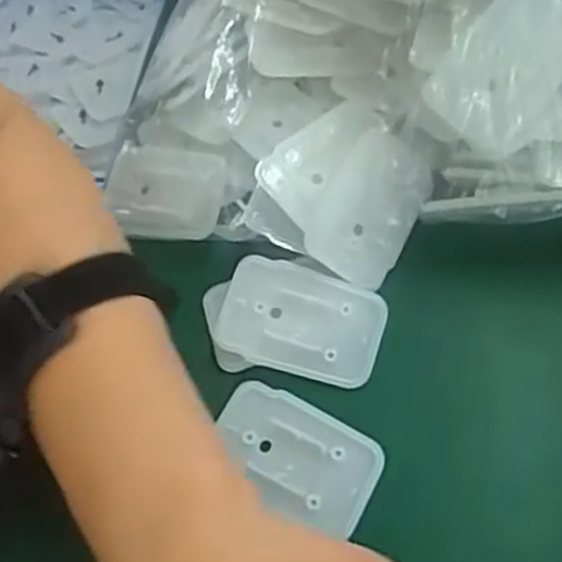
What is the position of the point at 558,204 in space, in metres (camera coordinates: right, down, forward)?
(0.115, -0.032, 0.312)

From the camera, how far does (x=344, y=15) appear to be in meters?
0.358

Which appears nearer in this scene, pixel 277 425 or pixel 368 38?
pixel 277 425

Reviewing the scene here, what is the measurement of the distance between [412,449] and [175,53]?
0.224m

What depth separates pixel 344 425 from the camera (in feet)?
1.066

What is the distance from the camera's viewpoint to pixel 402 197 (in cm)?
32.9

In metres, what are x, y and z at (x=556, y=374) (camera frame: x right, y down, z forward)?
(0.113, 0.037, 0.317)

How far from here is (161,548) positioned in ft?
0.846

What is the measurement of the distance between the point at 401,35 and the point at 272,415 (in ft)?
0.594

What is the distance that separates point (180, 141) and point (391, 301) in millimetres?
131

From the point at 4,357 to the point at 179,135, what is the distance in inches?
5.54

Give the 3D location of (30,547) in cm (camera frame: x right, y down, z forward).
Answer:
(-10.0, 10.6, 33.6)

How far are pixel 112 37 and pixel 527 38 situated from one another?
487 mm

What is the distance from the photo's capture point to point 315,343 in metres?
0.338

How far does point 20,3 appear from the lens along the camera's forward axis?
767 mm

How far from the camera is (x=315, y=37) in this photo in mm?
372

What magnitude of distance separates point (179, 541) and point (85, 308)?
0.293 feet

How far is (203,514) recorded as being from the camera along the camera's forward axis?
0.848ft

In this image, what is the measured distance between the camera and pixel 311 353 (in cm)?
33.7
